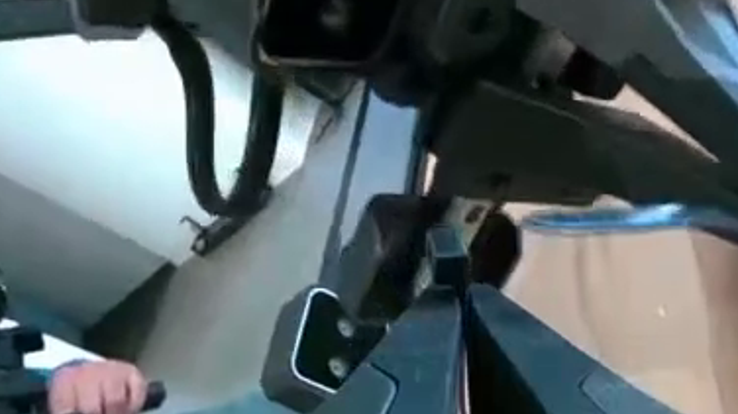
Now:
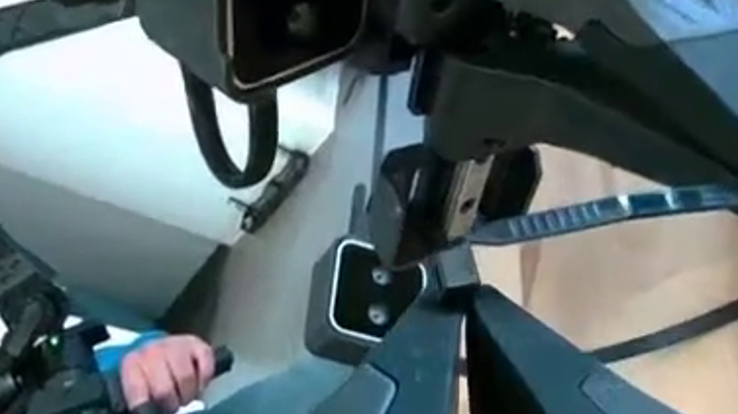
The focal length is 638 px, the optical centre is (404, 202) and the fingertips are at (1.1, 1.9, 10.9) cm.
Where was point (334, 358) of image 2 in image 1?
[289, 405]
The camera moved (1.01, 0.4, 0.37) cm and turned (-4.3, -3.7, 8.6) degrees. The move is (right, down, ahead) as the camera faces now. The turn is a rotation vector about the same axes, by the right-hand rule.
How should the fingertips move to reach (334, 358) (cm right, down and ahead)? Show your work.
Match in image 1: (289, 405)
Lens distortion: small
Corrected for the turn = (289, 405) rotated by (4.3, 3.7, -8.6) degrees = (360, 364)
Shift in x = 360 - 334 = 26 px
Pixels from centre = 360 - 404 = -44 px
Depth = (focal length * move right - pixels from centre * move ahead) / shift = (638 * 1.01 - (-44) * 0.37) / 26 = (644.38 - (-16.28)) / 26 = 660.66 / 26 = 25.4 cm
Right of the camera = (x - centre x) * depth / focal length = (334 - 404) * 25.4 / 638 = -2.8 cm
Down from the camera = (y - centre y) * depth / focal length = (358 - 202) * 25.4 / 638 = 6.2 cm
Offset = (right, down, depth) - fingertips = (-2.8, 6.2, 25.4) - (1.1, 1.9, 10.9) = (-3.9, 4.3, 14.5) cm
Between the fingers? no
